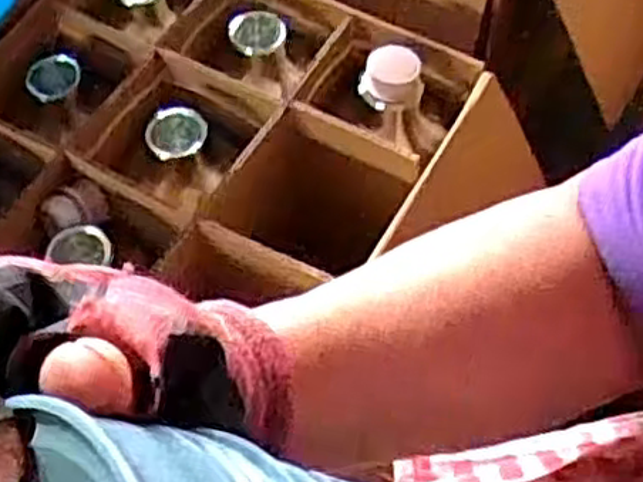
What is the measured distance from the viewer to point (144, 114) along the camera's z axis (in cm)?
70.9

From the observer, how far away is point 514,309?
0.332 meters

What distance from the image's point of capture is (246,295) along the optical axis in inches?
25.26

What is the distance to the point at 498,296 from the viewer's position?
330 millimetres

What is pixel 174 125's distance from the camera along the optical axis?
0.676 meters

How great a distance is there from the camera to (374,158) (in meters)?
0.669

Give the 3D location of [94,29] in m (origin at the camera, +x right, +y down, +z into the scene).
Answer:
(-0.181, -0.168, 0.719)

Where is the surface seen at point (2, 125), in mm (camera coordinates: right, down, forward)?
(-239, -86, 674)

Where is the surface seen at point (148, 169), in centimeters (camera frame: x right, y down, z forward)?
(-13.8, -5.7, 72.8)

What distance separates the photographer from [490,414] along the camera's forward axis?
13.64 inches

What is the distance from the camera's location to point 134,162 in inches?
28.59

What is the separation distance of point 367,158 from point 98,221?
197mm

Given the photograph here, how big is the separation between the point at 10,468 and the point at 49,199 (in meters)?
0.493

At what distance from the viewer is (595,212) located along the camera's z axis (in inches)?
13.93
